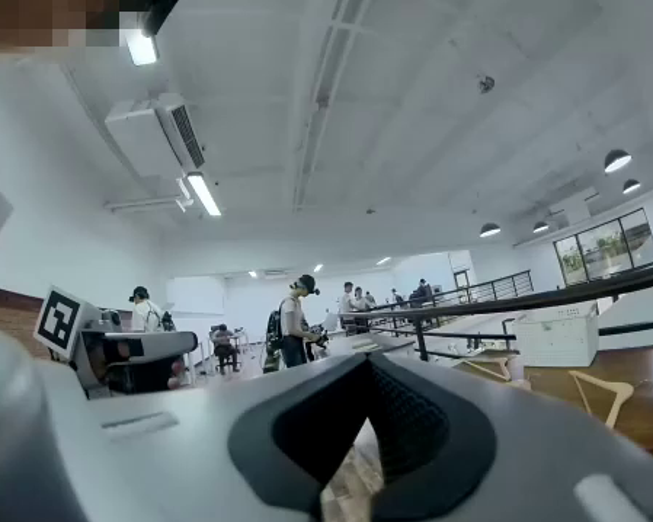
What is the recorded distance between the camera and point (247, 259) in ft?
15.723

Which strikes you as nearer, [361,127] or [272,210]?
[361,127]

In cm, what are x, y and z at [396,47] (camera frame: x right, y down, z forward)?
(64.2, -231.8, 167.9)

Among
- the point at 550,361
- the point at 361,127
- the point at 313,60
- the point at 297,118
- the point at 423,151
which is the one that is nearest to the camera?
the point at 550,361

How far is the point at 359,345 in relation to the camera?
6.675 feet

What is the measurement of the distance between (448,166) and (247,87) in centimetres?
387.8

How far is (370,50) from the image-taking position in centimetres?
174.1

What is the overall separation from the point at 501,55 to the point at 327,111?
7.697ft

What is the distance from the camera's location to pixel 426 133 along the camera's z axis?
9.820 ft

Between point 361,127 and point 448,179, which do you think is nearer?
point 361,127

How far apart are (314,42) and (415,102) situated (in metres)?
1.651

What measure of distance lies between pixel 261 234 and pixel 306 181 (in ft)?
5.581

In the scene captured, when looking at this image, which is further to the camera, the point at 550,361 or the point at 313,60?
the point at 313,60

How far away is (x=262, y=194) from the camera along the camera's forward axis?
13.947 ft

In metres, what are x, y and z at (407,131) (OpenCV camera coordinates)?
(1.231, -2.069, 2.977)

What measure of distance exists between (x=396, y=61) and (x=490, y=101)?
1.694m

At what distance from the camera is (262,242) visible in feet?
15.986

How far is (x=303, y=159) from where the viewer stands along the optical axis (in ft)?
10.307

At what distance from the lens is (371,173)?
4.075 m

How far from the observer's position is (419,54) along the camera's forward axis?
1.730m

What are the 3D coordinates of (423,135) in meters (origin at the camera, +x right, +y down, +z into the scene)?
(1.554, -2.091, 3.060)

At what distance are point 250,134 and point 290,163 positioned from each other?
750mm

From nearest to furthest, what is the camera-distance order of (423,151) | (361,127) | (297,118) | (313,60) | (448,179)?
(313,60) < (297,118) < (361,127) < (423,151) < (448,179)
